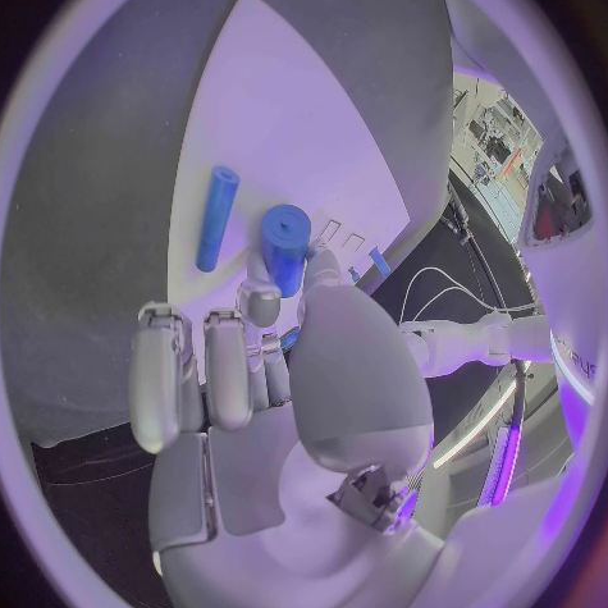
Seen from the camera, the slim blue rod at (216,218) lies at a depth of 2.9 in.
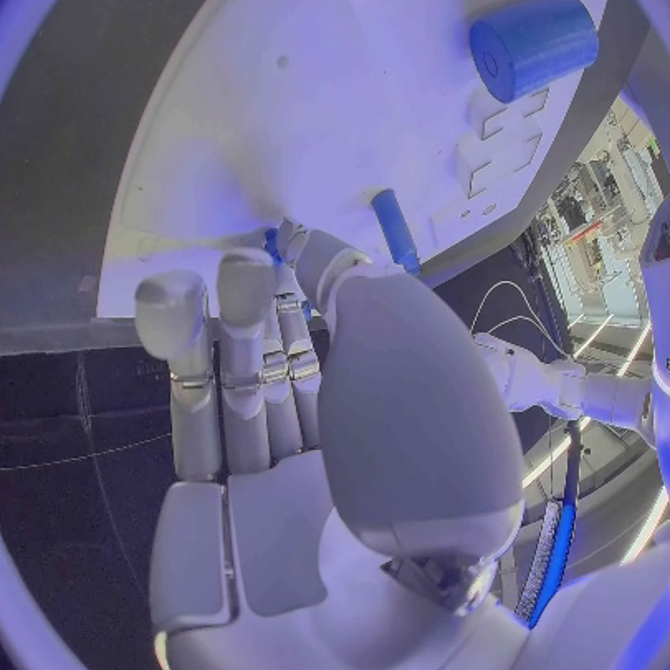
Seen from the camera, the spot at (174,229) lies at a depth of 4.0 in.
